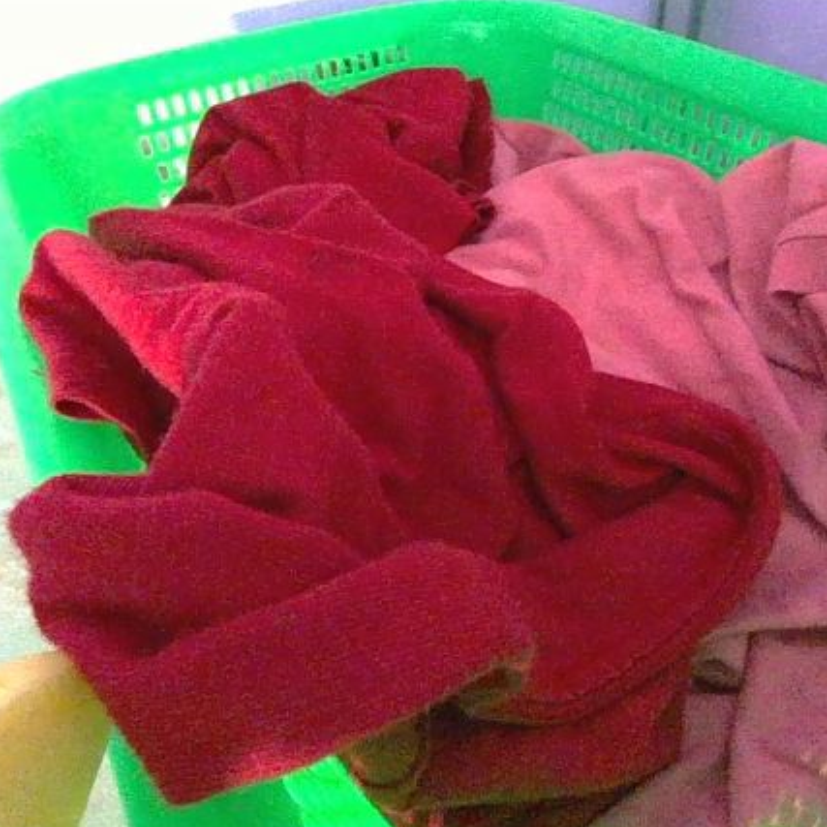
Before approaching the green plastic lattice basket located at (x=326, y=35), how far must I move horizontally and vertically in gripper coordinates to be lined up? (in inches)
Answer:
left 2.2 inches / up 2.9 inches
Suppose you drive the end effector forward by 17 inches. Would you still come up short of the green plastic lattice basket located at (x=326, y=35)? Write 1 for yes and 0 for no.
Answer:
0
